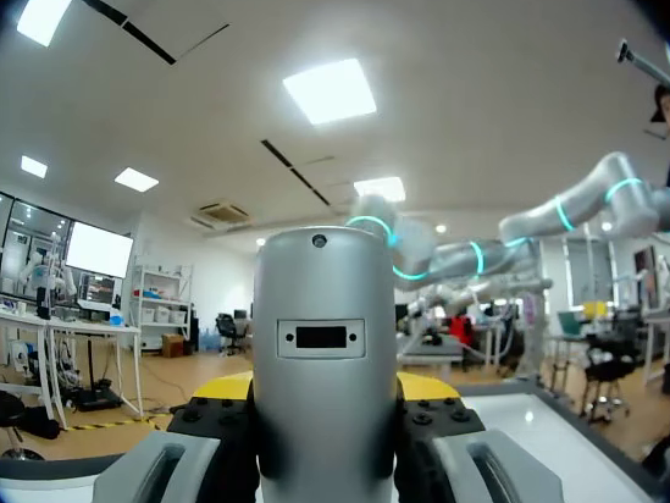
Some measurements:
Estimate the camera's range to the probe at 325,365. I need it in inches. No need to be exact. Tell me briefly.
The z-distance from the camera to the probe at 325,365 is 3 inches.

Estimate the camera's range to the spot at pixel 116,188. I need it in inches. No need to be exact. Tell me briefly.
The z-distance from the camera to the spot at pixel 116,188 is 116 inches.

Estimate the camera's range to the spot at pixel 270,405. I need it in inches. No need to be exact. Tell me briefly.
The z-distance from the camera to the spot at pixel 270,405 is 3 inches.

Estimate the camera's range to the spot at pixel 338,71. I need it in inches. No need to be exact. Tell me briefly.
The z-distance from the camera to the spot at pixel 338,71 is 61 inches.

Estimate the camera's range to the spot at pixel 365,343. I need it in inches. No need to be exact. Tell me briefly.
The z-distance from the camera to the spot at pixel 365,343 is 3 inches.

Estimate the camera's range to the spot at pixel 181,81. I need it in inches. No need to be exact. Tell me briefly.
The z-distance from the camera to the spot at pixel 181,81 is 59 inches.

